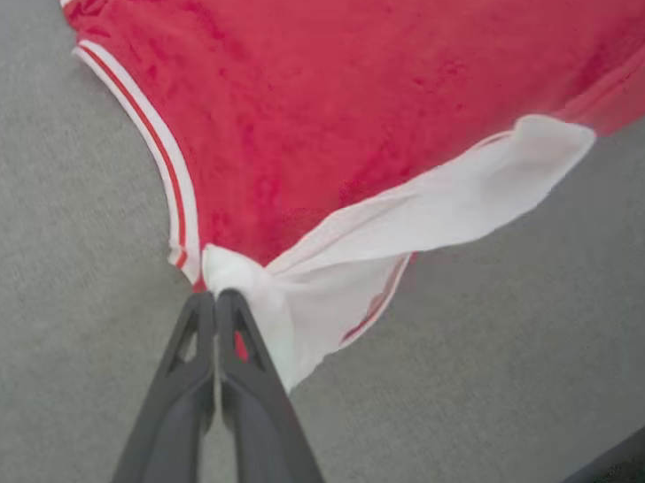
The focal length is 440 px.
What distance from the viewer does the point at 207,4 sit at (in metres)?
0.27

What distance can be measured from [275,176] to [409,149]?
0.08 metres

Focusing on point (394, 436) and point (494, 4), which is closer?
point (394, 436)

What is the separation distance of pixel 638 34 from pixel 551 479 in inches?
10.65

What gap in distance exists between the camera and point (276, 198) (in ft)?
0.78

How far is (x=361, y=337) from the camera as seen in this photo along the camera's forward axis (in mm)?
237

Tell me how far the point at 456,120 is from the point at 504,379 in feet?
0.47

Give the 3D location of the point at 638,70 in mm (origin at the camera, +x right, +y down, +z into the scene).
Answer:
(186, -103, 295)

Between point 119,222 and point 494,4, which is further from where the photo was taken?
point 494,4

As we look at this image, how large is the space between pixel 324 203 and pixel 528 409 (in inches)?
5.82

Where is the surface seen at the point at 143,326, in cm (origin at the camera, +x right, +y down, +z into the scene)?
(-9.1, 4.5, 21.3)

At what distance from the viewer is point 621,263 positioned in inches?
10.75

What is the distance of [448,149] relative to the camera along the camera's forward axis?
26.3 cm

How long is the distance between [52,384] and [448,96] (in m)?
0.27

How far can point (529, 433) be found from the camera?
24.5 cm

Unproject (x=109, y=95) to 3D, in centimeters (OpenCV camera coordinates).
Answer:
(-12.9, -9.0, 24.6)

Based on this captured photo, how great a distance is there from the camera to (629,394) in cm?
25.6

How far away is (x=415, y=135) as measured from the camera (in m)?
0.26

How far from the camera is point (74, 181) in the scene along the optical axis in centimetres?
22.6

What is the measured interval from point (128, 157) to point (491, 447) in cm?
24.7
